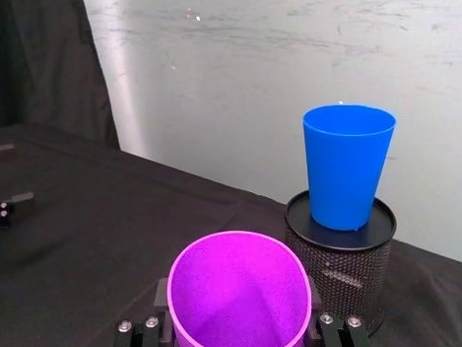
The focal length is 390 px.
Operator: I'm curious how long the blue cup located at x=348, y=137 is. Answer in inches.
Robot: 3.8 in
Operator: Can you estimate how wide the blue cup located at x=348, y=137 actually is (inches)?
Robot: 2.0 in
